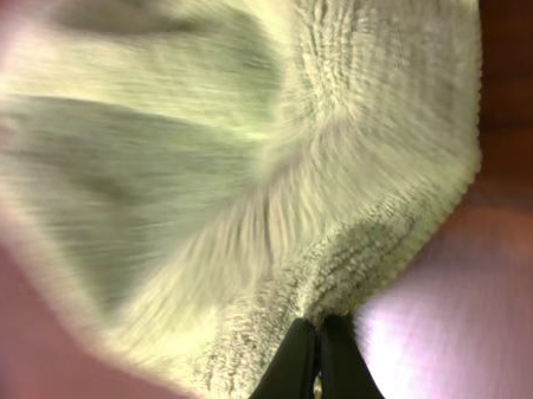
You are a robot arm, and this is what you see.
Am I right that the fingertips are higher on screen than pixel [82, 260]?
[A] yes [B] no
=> B
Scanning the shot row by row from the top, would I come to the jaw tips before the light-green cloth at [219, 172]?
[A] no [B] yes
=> A
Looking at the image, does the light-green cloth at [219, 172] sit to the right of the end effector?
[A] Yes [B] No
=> B
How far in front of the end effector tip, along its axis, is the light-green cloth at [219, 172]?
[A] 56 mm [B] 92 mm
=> B
